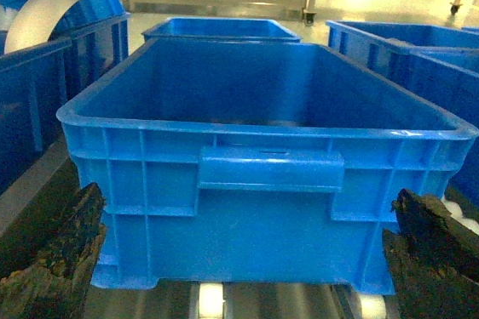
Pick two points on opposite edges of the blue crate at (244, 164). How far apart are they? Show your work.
Actual span ≈ 28.7 cm
Opposite edges: (74, 161), (457, 169)
Apparent span = √((457 − 74)² + (169 − 161)²) = 383 px
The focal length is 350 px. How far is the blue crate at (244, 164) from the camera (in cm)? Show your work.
Depth = focal length × actual span / apparent span = 350 × 28.7 / 383 = 26.2 cm
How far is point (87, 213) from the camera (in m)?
0.088
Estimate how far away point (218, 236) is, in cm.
28.1
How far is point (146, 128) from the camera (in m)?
0.232
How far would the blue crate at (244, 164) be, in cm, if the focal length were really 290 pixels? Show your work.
Depth = focal length × actual span / apparent span = 290 × 28.7 / 383 = 21.7 cm
